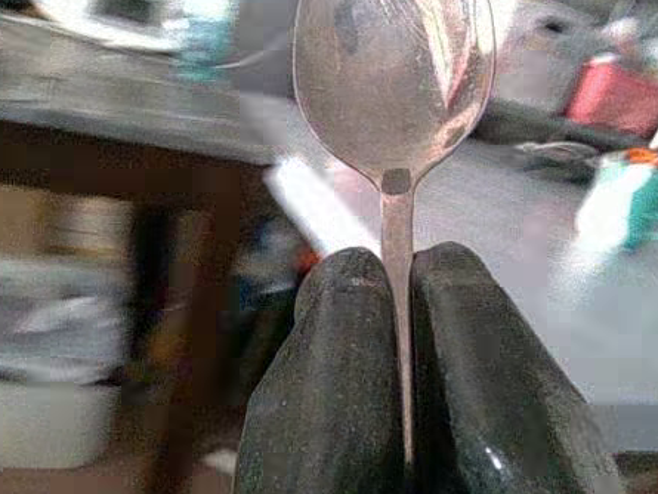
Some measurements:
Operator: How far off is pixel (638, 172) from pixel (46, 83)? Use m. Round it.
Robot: 0.66 m
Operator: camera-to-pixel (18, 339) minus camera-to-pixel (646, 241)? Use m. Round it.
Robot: 0.27 m
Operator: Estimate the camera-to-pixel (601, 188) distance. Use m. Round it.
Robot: 0.70 m
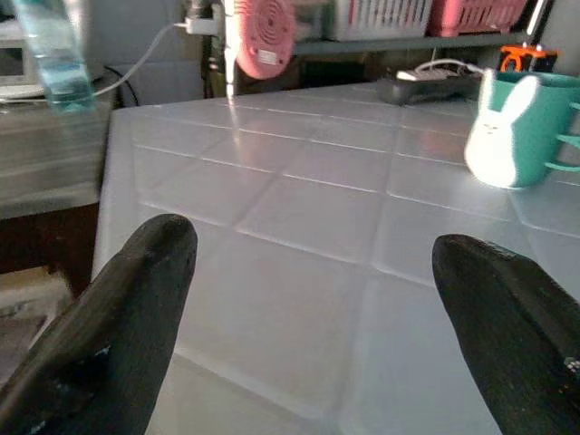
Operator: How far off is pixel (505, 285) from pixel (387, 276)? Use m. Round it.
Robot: 0.16 m
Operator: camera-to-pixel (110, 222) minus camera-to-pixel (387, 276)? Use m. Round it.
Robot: 0.06 m
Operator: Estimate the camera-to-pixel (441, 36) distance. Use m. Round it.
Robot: 0.79 m
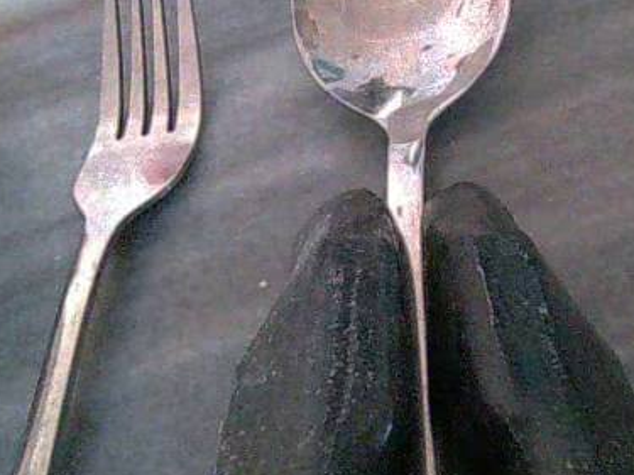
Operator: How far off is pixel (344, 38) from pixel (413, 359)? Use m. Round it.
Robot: 0.07 m
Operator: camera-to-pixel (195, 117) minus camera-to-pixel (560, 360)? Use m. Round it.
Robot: 0.06 m
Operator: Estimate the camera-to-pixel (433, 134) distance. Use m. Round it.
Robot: 0.12 m
